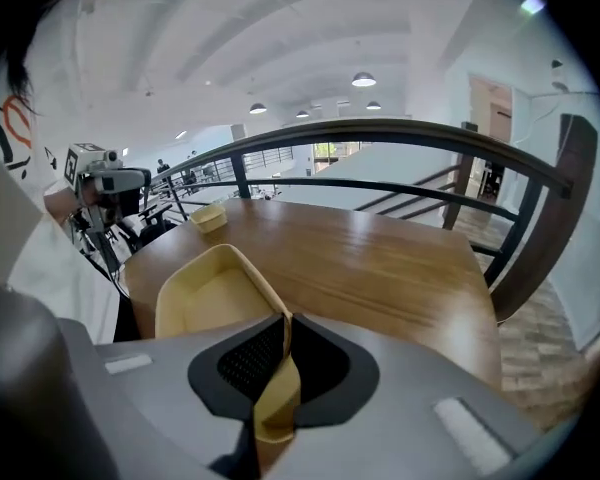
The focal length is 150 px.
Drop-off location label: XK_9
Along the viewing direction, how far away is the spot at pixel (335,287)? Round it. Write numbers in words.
twenty-five centimetres
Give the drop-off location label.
XK_9
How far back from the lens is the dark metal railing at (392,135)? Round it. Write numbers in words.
forty-one centimetres
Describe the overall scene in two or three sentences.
A gripper with black fingers is working at a brown wooden table that holds yellow containers. Behind the table is a dark railing, with a bright, white-walled indoor space and hanging lamps beyond it. On the left, part of a person in white and another handheld or mounted device can be seen.
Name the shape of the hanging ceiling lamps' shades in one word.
Dome
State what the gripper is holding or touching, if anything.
The gripper is pinching the edge of a yellow tray.
